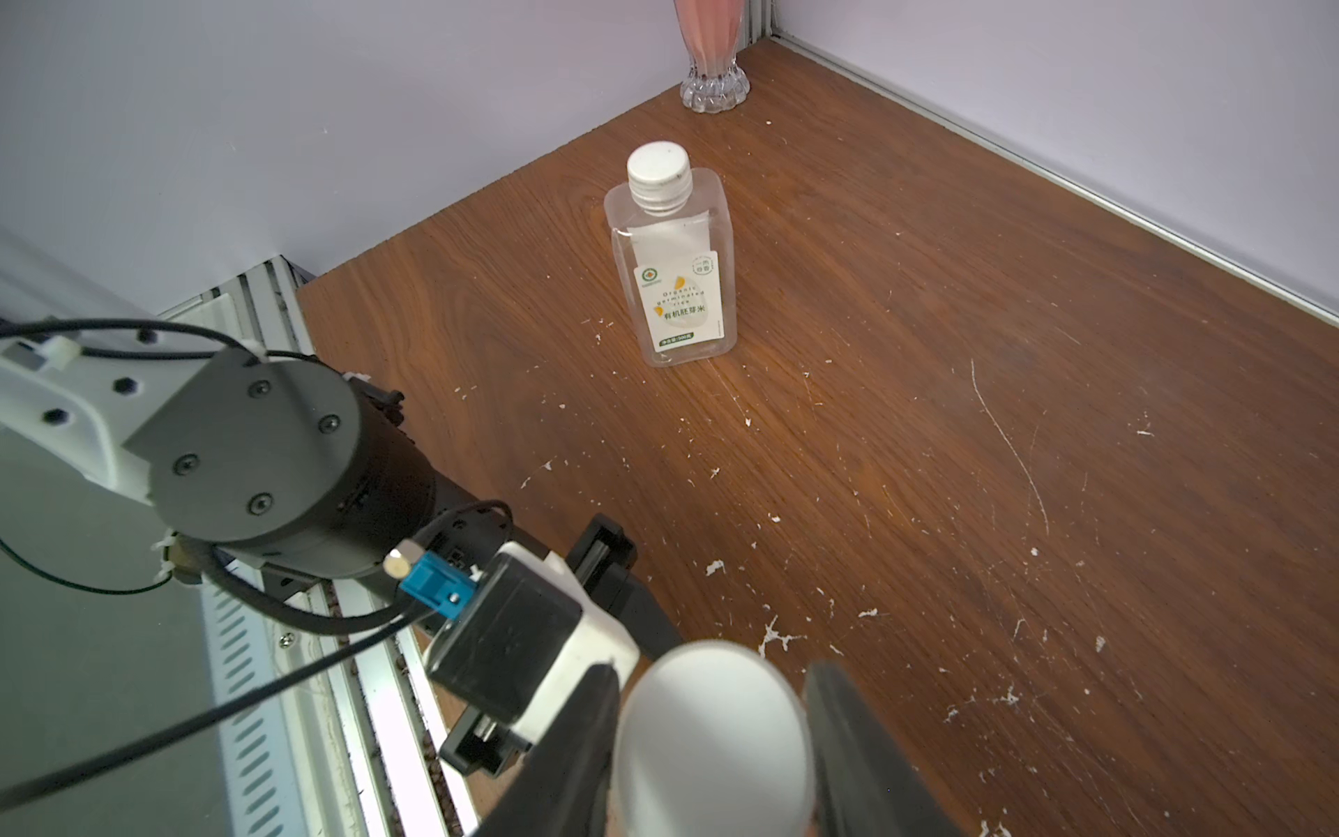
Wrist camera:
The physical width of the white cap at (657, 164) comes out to 3.9 cm.
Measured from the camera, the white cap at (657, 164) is 29.4 cm away.
